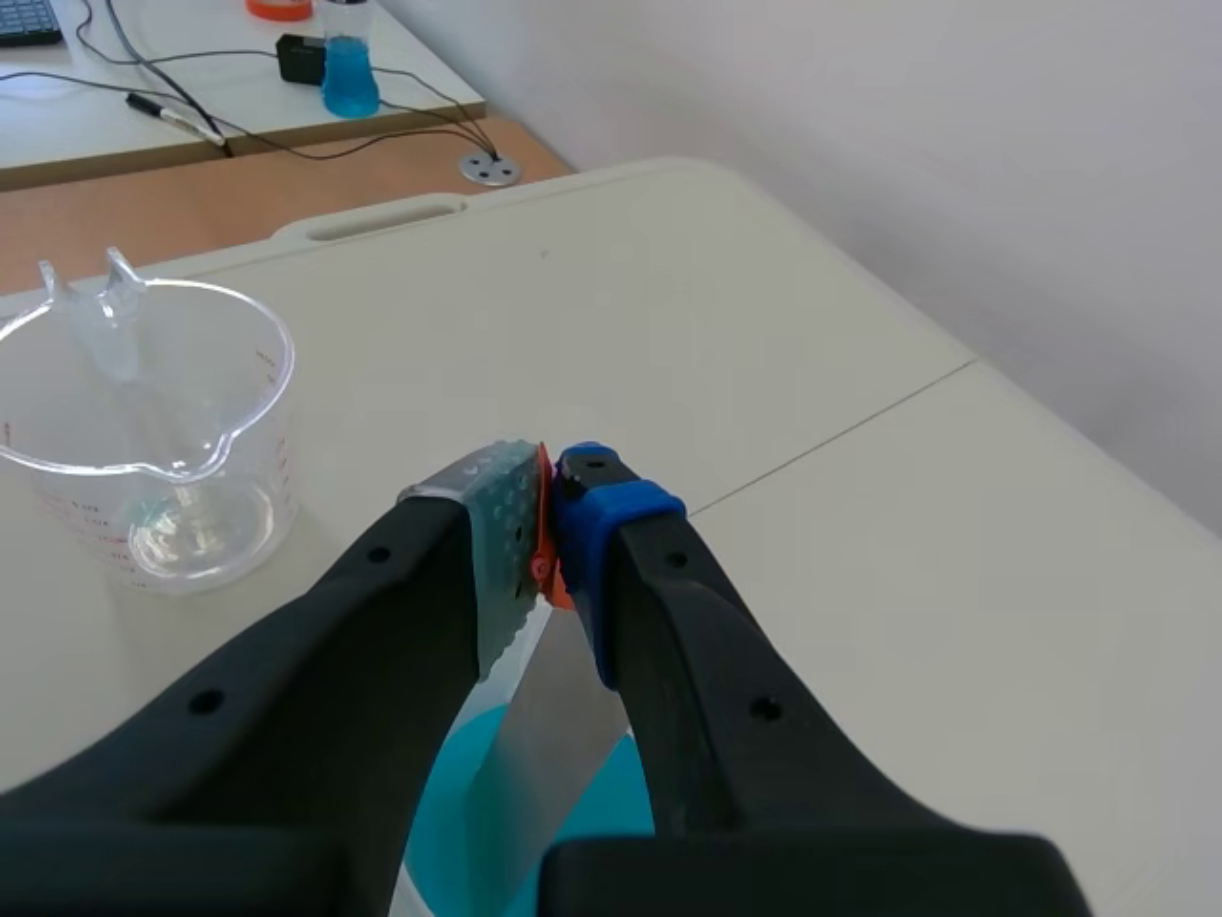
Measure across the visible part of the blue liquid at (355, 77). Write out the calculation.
True size ≈ 5.6 cm
Endpoints: (325, 77), (373, 77)
Apparent size = 373 - 325 = 48 px
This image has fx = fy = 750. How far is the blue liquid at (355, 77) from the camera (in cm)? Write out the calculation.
Distance = focal length × true size / apparent size = 750 × 5.6 / 48 = 87.5 cm
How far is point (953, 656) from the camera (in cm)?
31.9
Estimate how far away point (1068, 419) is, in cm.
57.4
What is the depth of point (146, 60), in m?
0.910
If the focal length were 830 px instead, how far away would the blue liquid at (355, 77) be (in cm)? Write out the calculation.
Distance = focal length × true size / apparent size = 830 × 5.6 / 48 = 96.8 cm
